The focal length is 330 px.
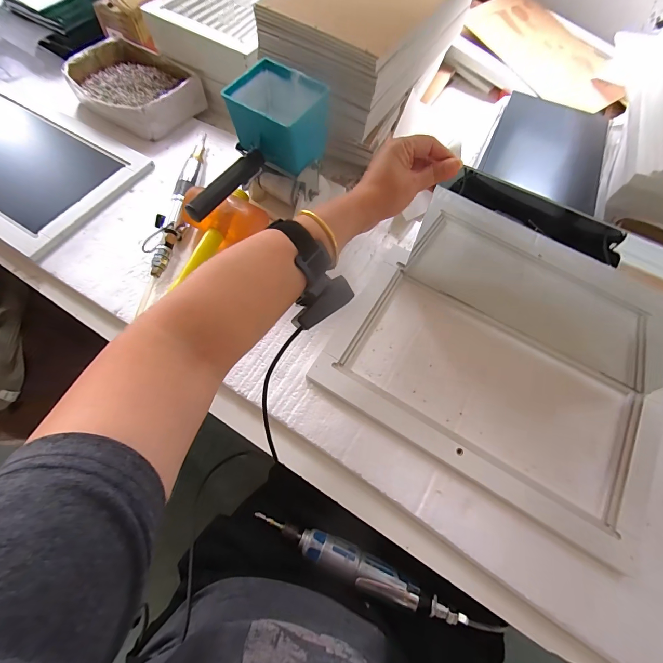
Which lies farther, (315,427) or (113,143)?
(113,143)

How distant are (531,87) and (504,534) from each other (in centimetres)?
88.7

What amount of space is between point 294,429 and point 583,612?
1.222ft

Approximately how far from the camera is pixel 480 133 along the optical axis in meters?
0.706

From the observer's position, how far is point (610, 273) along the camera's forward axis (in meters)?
0.614

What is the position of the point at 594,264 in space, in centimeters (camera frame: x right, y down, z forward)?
(49.1, -12.5, 61.6)

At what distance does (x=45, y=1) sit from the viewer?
0.673 m

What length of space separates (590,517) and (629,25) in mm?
1151

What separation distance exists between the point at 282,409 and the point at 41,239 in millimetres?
471

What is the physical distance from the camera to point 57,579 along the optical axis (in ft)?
0.414

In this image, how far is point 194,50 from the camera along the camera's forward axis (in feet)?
2.007

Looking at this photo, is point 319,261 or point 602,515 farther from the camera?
point 602,515

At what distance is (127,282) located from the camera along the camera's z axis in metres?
0.498

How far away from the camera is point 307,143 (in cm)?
43.9

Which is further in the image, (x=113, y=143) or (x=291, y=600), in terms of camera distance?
(x=113, y=143)

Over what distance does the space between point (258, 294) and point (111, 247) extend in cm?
39.1

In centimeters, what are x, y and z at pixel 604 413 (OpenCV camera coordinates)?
(36.2, 10.9, 43.8)

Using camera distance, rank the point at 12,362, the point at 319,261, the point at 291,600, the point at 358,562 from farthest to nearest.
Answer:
the point at 12,362 → the point at 358,562 → the point at 291,600 → the point at 319,261

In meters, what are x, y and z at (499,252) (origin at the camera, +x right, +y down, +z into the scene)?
(0.300, -0.141, 0.590)

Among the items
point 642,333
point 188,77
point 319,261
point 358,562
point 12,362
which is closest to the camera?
point 319,261

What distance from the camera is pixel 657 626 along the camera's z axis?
1.161 ft

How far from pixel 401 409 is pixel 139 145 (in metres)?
0.669

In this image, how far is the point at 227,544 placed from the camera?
0.456 m
